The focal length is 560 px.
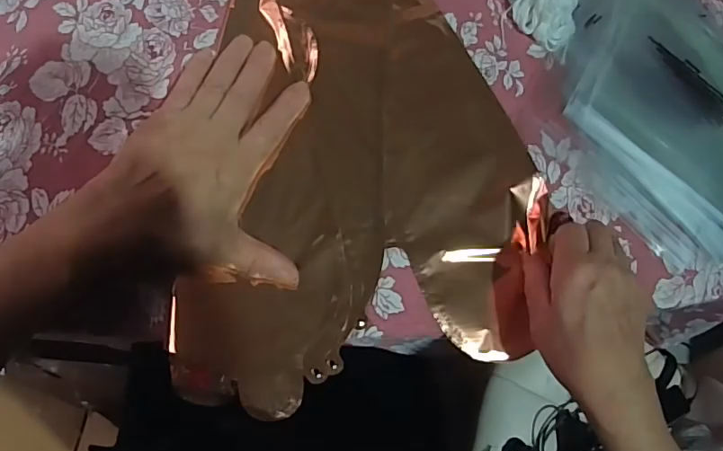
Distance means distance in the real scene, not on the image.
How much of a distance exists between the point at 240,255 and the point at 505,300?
0.191 metres

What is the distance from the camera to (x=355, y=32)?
40.3cm

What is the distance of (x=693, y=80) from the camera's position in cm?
45.1

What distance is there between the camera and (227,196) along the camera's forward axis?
343 mm

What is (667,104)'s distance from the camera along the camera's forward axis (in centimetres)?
43.6

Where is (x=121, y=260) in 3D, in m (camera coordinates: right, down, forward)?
(-0.146, 0.023, 0.316)

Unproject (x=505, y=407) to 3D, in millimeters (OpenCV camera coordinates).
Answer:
(203, 246, 711)

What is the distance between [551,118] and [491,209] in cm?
9.4

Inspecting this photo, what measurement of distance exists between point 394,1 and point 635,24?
0.239m

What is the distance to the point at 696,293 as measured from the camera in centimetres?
41.5

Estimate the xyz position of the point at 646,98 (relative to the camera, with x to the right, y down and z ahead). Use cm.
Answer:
(25.7, -10.3, 43.3)

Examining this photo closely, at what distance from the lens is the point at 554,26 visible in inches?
16.67

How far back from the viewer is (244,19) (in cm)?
38.9

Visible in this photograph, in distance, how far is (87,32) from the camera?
37.0 centimetres

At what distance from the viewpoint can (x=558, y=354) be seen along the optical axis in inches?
12.79

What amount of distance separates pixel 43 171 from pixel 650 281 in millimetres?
477
